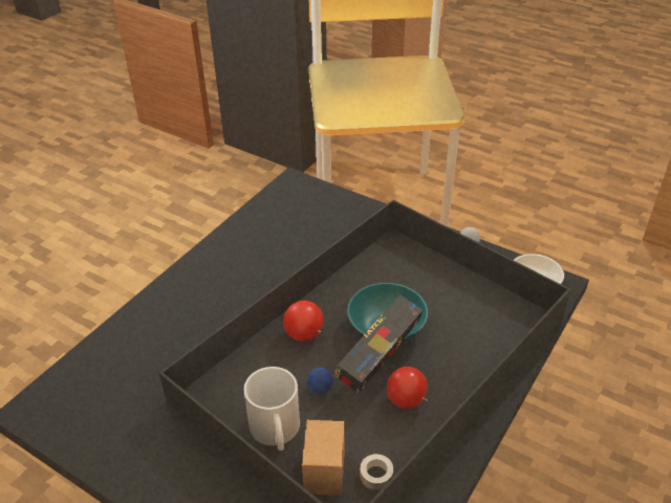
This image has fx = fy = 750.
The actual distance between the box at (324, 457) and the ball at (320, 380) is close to 0.2 m.
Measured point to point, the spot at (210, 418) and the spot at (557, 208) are 1.8 m apart.
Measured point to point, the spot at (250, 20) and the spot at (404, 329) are 1.6 m apart.
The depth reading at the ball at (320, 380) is 1.2 m.
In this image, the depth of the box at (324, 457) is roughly 1.1 m.
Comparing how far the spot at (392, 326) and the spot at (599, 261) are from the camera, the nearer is the spot at (392, 326).
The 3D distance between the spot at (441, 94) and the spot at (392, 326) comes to 1.2 m.
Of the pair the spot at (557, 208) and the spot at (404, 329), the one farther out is the spot at (557, 208).
